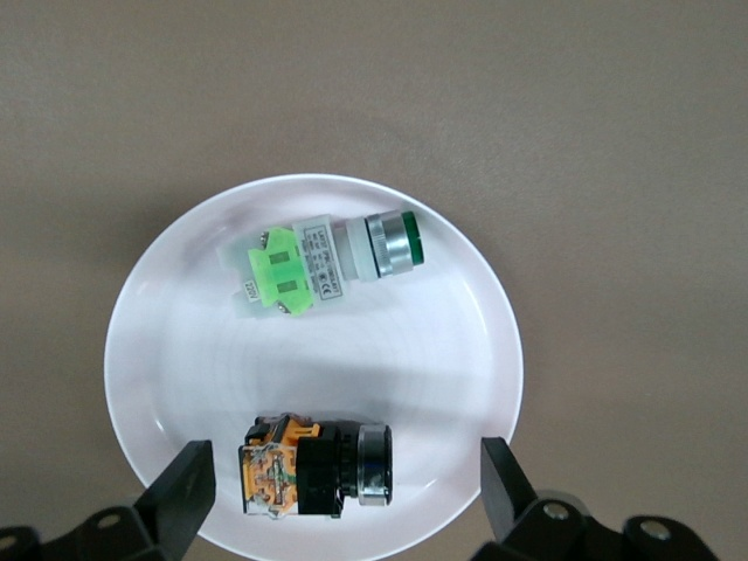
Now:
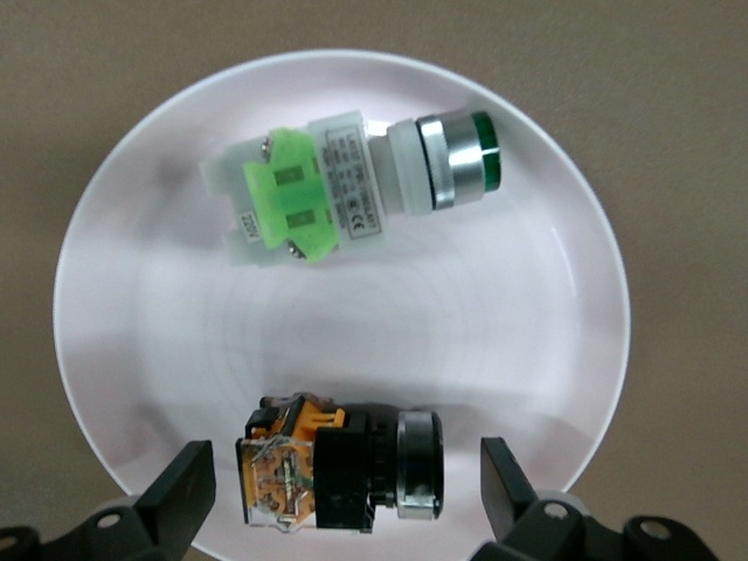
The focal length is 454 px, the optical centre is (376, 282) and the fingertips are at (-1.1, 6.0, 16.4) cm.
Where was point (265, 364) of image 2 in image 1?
[259, 389]
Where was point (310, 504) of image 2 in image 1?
[293, 495]
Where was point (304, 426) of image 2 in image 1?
[289, 436]
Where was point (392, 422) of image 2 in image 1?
[354, 433]
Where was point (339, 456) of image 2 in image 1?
[315, 458]
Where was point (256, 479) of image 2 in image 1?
[253, 477]
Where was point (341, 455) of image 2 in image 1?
[317, 457]
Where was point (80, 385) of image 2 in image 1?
[118, 402]
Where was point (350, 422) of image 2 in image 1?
[323, 433]
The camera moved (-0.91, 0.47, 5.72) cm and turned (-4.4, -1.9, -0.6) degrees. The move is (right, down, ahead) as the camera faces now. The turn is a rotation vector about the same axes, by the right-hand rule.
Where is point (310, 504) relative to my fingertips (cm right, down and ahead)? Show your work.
Same point in image 1: (293, 495)
Lens distortion: small
Without the rotation = (293, 495) rotated by (4.4, 1.9, 0.6) degrees = (309, 452)
Parallax in y = 452 - 504 = -52 px
Pixels from centre = 452 - 282 = 170 px
Depth = (focal length × move down - pixels from centre × move ahead) / parallax = (454 × 0.47 - 170 × 5.72) / (-52) = (213.38 - 972.4) / (-52) = -759.02 / (-52) = 14.6 cm
Right of the camera = (x - centre x) × depth / focal length = (310 - 376) × 14.6 / 454 = -2.1 cm
Down from the camera = (y - centre y) × depth / focal length = (504 - 282) × 14.6 / 454 = 7.1 cm
From the fingertips = (right, down, depth) - fingertips = (-2.1, 7.1, 14.6) - (-1.1, 6.0, 16.4) = (-1.0, 1.1, -1.8) cm
Between the fingers? maybe
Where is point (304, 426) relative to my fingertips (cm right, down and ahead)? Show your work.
Same point in image 1: (289, 436)
Lens distortion: small
Without the rotation = (289, 436) rotated by (4.4, 1.9, 0.6) degrees = (305, 396)
Parallax in y = 396 - 426 = -30 px
Pixels from centre = 396 - 282 = 114 px
Depth = (focal length × move down - pixels from centre × move ahead) / parallax = (454 × 0.47 - 114 × 5.72) / (-30) = (213.38 - 652.08) / (-30) = -438.7 / (-30) = 14.6 cm
Right of the camera = (x - centre x) × depth / focal length = (304 - 376) × 14.6 / 454 = -2.3 cm
Down from the camera = (y - centre y) × depth / focal length = (426 - 282) × 14.6 / 454 = 4.6 cm
From the fingertips = (right, down, depth) - fingertips = (-2.3, 4.6, 14.6) - (-1.1, 6.0, 16.4) = (-1.2, -1.4, -1.8) cm
Between the fingers? maybe
